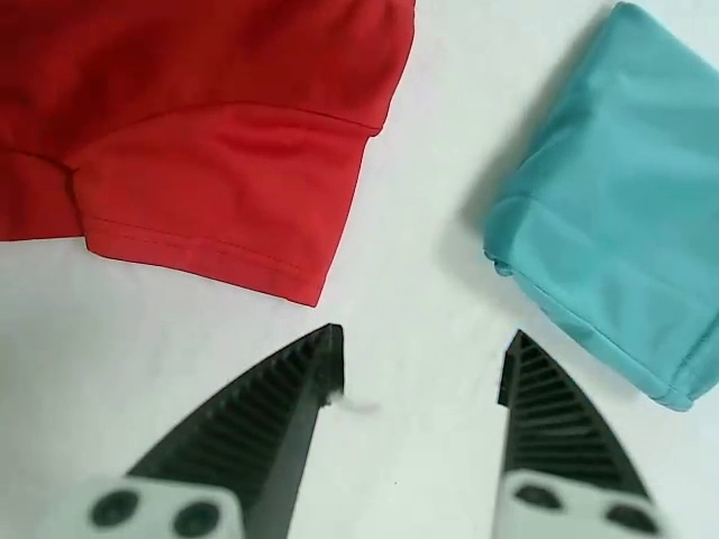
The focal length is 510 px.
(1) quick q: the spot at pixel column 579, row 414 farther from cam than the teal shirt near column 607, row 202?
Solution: no
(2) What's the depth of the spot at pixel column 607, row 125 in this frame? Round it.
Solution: Maybe 22 centimeters.
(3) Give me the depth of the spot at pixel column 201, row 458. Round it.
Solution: I'd estimate 9 centimeters.
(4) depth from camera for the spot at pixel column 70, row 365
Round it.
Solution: About 24 centimeters.
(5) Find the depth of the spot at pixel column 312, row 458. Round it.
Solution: I'd say 26 centimeters.
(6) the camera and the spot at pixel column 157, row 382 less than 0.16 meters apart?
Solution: no
